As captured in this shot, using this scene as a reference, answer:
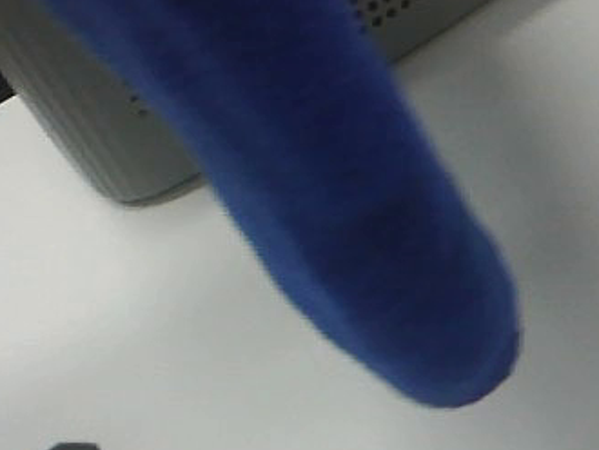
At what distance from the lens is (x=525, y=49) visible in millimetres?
500

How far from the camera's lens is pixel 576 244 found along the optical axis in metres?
0.388

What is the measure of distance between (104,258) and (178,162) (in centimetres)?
6.8

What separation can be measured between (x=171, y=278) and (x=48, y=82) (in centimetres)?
11.1

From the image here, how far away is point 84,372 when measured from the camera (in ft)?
1.456

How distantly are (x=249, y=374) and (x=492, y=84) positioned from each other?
20.9 cm

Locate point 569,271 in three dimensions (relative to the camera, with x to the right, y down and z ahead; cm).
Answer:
(11.4, 2.0, 37.9)

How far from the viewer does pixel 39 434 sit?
1.393 ft

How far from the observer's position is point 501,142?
45.3 centimetres

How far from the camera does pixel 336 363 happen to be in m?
0.390

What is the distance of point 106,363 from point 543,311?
21.0cm

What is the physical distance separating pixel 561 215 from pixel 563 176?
0.083 ft

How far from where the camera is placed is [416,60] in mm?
527

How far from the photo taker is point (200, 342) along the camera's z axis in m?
0.429

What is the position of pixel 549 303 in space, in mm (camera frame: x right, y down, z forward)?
(104, 33, 370)

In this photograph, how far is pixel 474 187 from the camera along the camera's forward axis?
17.20 inches

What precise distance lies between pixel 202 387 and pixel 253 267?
0.072 meters

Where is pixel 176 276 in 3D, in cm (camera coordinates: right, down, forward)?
(-6.3, 2.7, 47.0)
